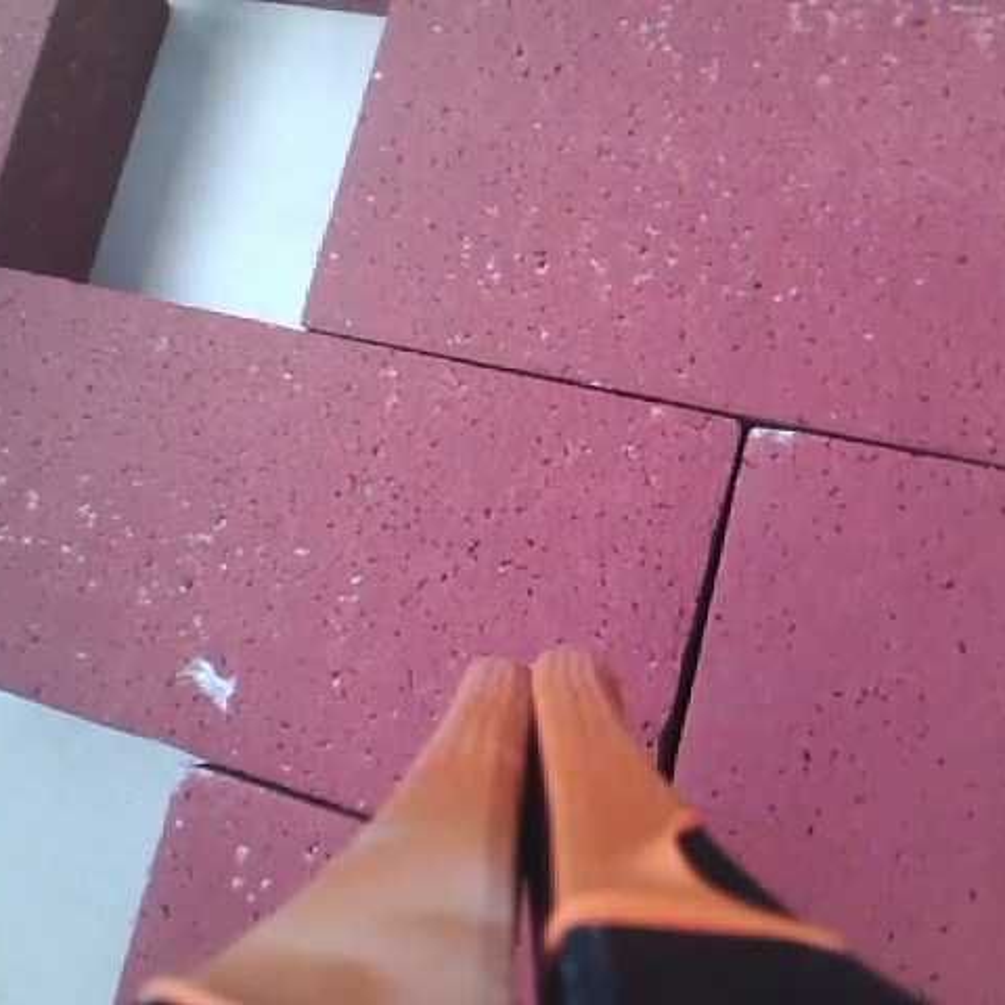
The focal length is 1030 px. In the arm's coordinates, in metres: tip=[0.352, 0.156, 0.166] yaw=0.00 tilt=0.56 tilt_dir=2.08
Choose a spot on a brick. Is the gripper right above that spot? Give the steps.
Brick: pixel (947, 738)
Where the gripper would land: (689, 659)
Error right in the image: about 0.058 m
Error up in the image: about -0.014 m
Image right, in the arm's axes = (cos(yaw), sin(yaw)) = (cos(0.00), sin(0.00)) = (1.000, 0.000)
Image up, in the arm's axes = (-sin(yaw), cos(yaw)) = (0.000, 1.000)
Move = error right * image right + error up * image up = 0.058 * (1.000, 0.000) + (-0.014) * (0.000, 1.000) = (0.058, -0.014) m
Target = tip + move = (0.352, 0.156) + (0.058, -0.014) = (0.410, 0.142) m
Distance to move = sqrt(0.058^2 + (-0.014)^2) = 0.060 m
Lined up (within 0.02 m)? 0.060 >= 0.02, so no
